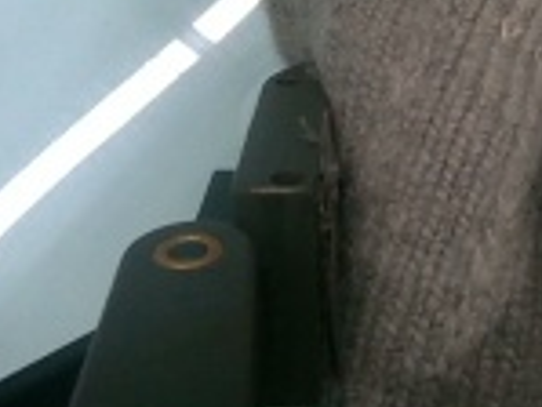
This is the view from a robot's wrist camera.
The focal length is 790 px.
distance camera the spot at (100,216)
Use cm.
about 15 centimeters

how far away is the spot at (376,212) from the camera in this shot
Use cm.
about 9 centimeters

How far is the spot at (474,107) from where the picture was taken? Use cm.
about 9 centimeters

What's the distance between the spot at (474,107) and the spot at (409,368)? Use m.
about 0.03 meters

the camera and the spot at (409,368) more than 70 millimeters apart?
yes

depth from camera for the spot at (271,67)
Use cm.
about 15 centimeters

